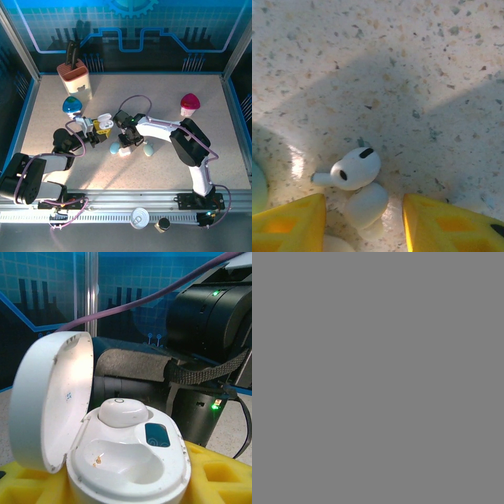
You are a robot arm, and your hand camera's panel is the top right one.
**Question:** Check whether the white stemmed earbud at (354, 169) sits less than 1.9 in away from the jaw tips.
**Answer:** yes

